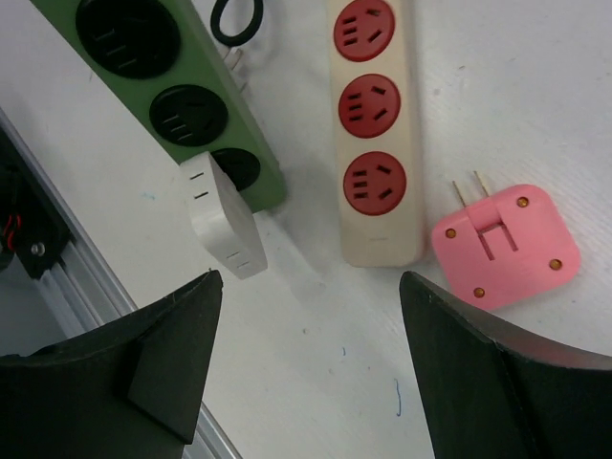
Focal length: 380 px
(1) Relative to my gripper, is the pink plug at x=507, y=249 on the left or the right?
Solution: Right.
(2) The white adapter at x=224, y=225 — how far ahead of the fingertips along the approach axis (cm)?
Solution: 3.2cm.
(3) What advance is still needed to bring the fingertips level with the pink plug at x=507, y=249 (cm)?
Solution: 4.0cm.
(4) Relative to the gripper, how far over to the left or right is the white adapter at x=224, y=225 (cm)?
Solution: Left: 3.9cm.
